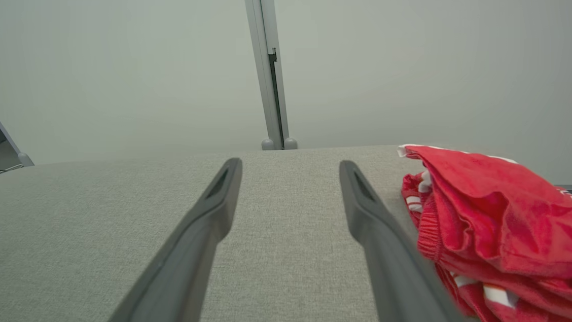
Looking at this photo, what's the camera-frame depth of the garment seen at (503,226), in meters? Around 0.151m
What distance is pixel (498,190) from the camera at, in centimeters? Around 16.7cm
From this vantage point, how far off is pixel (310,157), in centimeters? Around 43.1cm
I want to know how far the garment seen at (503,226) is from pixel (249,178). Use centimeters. Around 30.2cm
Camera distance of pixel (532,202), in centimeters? Around 19.2cm
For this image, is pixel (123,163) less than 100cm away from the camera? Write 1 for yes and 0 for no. 1
